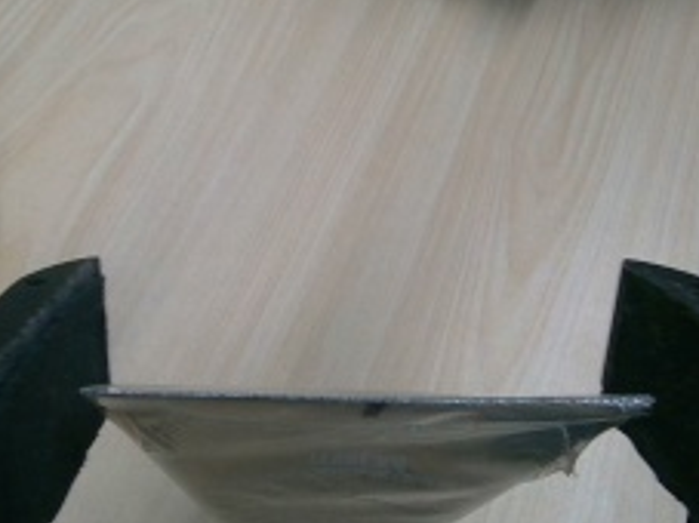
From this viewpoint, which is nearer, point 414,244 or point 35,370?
point 35,370

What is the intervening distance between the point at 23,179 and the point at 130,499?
0.124 metres

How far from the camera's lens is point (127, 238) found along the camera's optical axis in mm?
234

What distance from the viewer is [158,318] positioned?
223 millimetres

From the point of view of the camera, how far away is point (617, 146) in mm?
273

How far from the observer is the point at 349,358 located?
0.224m

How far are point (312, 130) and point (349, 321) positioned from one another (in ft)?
0.265

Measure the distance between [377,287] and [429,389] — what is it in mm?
39

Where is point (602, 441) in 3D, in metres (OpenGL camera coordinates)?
(0.080, -0.058, -0.221)

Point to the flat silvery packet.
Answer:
(340, 463)

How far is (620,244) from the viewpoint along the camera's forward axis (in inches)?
10.00

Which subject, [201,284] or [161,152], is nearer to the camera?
[201,284]

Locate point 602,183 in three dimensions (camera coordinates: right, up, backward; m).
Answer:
(0.097, 0.030, -0.265)

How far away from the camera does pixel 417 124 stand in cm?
26.9

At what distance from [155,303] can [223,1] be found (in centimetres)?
14.4

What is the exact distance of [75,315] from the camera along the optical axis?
0.084 meters

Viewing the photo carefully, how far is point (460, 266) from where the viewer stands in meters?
0.243
